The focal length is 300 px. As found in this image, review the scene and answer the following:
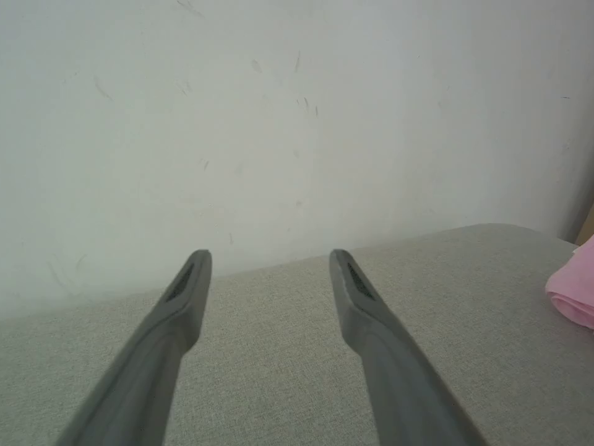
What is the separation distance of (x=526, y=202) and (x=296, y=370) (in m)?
0.823

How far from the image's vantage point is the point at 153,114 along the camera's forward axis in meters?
0.398

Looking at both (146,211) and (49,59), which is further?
(146,211)

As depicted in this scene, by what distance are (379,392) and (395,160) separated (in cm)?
55.9

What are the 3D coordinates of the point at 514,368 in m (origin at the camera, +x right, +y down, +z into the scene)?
(0.183, 0.122, 0.250)

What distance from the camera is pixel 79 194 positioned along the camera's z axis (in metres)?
0.399

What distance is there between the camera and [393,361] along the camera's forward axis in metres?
0.065

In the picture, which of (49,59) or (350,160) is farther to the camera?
(350,160)

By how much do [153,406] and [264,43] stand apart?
45.6 centimetres

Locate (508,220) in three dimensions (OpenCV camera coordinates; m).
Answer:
(0.542, -0.005, 0.789)

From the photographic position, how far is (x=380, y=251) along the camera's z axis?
45.8 centimetres

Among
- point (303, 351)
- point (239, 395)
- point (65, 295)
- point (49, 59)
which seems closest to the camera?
point (239, 395)

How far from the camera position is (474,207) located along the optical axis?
0.715 m

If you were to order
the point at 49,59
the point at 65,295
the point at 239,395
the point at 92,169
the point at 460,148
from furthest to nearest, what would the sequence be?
1. the point at 460,148
2. the point at 65,295
3. the point at 92,169
4. the point at 49,59
5. the point at 239,395

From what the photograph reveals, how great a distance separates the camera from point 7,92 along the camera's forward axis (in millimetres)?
328

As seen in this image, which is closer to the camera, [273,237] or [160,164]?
[160,164]

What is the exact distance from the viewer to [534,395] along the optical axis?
22.6 cm

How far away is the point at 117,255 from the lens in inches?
17.73

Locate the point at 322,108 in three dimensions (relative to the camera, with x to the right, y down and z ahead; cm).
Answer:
(3.9, -18.0, 48.5)

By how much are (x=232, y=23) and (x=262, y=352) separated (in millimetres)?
398

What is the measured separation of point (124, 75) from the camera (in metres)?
0.368

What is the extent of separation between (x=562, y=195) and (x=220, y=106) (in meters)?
0.940

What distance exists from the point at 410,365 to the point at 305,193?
478 millimetres
